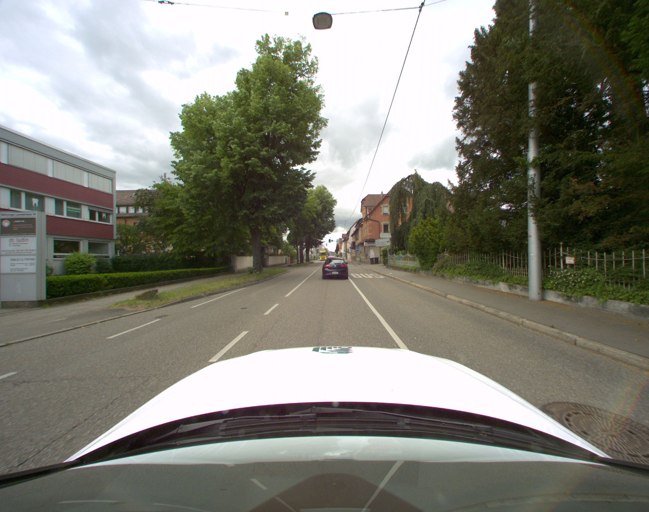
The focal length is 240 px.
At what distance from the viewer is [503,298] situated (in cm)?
743

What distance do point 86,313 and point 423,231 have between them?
625 inches

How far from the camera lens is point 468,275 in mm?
11024

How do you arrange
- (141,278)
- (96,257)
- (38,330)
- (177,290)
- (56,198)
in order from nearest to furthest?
(38,330)
(177,290)
(141,278)
(56,198)
(96,257)

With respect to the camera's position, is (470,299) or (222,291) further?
(222,291)

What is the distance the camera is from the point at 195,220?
17.3 m

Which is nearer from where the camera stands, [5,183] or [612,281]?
[612,281]

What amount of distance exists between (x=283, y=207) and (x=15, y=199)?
62.8 feet

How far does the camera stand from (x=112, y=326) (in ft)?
21.0

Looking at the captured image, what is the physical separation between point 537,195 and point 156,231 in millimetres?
26227

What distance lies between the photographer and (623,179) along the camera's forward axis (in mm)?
5011

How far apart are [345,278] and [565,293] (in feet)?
36.9

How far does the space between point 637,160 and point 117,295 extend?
16597 mm

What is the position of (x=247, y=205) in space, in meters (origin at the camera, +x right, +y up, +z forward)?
(-6.04, 3.55, 17.92)

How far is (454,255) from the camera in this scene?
41.9ft

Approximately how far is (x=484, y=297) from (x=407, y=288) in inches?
150

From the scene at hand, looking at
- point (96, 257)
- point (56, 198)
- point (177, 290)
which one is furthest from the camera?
point (96, 257)

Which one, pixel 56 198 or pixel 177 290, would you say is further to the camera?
pixel 56 198

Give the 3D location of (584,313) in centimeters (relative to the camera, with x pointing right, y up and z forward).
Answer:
(569, -130, 542)

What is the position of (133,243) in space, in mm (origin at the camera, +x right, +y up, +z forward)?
(-22296, 1266, 27742)

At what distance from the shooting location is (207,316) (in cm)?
685

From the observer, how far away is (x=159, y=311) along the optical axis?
8043 millimetres

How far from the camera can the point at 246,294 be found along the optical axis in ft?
35.6
